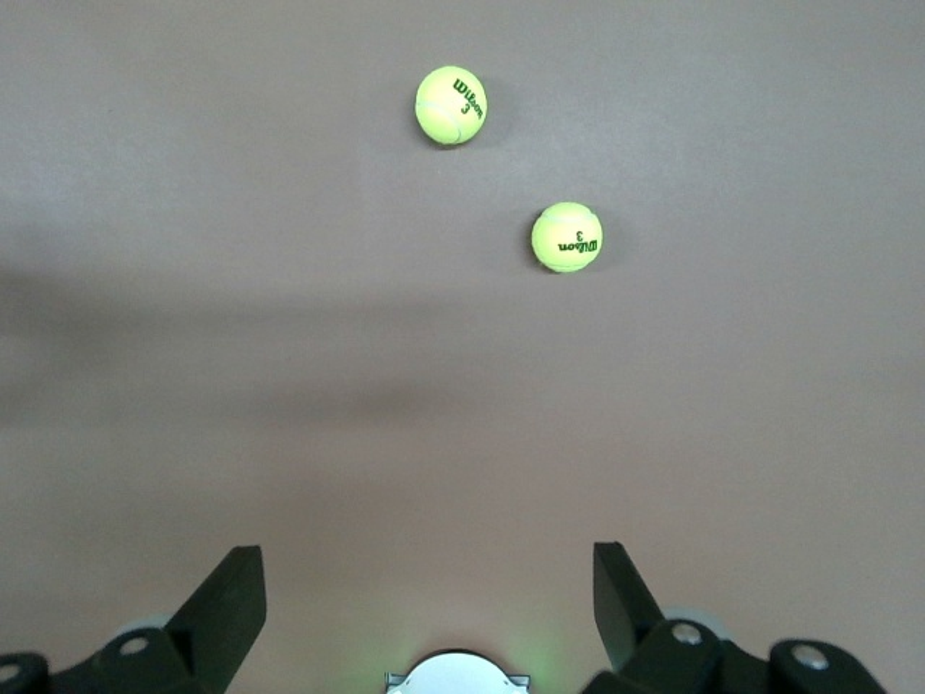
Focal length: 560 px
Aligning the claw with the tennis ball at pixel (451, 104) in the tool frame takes 0.2 centimeters to the right and 23.9 centimeters up.
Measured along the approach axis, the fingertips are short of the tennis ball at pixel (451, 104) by 37.0 centimeters.
